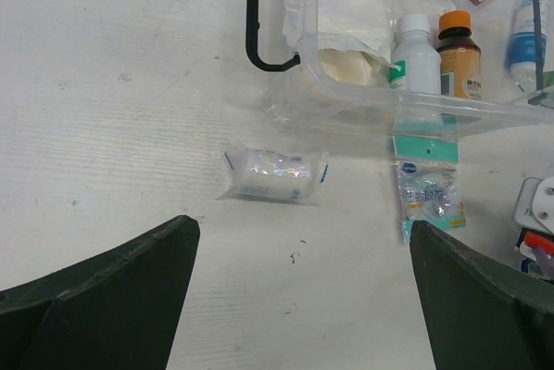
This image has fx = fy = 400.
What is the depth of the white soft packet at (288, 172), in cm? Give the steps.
True size ~ 7.8 cm
Edge pixels: (229, 168), (325, 176)
Size in pixels = sqrt((325 - 229)**2 + (176 - 168)**2) = 96 px
Distance from the camera = focal length * true size / size in pixels = 400 * 7.8 / 96 = 32.5 cm
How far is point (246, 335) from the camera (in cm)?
31.7
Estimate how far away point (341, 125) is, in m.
0.36
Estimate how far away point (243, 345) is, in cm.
31.6
